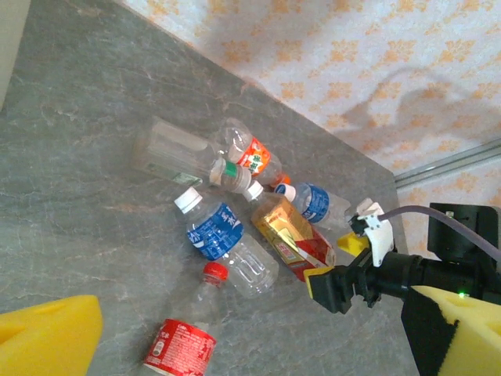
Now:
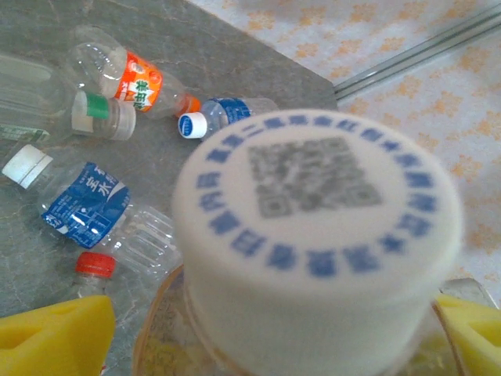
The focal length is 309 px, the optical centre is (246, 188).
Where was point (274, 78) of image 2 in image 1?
[343, 164]
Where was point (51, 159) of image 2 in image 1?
[201, 198]
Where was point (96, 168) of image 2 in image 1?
[227, 207]
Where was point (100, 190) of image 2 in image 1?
[229, 221]
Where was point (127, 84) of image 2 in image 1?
[247, 155]
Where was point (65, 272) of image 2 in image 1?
[191, 276]
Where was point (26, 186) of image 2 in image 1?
[184, 212]
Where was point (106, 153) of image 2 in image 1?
[224, 201]
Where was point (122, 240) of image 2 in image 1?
[235, 259]
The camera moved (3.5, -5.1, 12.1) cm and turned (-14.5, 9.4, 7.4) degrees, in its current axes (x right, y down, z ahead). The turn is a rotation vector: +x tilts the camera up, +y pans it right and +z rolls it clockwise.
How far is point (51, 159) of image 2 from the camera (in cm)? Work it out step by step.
Same point in image 1: (201, 198)
Lens distortion: small
With the camera's turn undone = (201, 198) rotated by (14.5, -9.4, -7.4) degrees = (142, 127)
Shift in x = 142 − 51 = 91 px
Pixels from centre = 142 − 246 = -104 px
Depth = (focal length × move right − pixels from centre × move ahead) ÷ shift = (309 × 3.5 − (-104) × 12.1) ÷ 91 = (1081.5 − (-1258.4)) ÷ 91 = 2339.9 ÷ 91 = 25.7 cm
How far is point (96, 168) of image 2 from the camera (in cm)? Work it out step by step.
Same point in image 1: (227, 207)
Lens distortion: small
With the camera's turn undone = (227, 207) rotated by (14.5, -9.4, -7.4) degrees = (172, 133)
Shift in x = 172 − 96 = 76 px
Pixels from centre = 172 − 246 = -74 px
Depth = (focal length × move right − pixels from centre × move ahead) ÷ shift = (309 × 3.5 − (-74) × 12.1) ÷ 76 = (1081.5 − (-895.4)) ÷ 76 = 1976.9 ÷ 76 = 26.0 cm
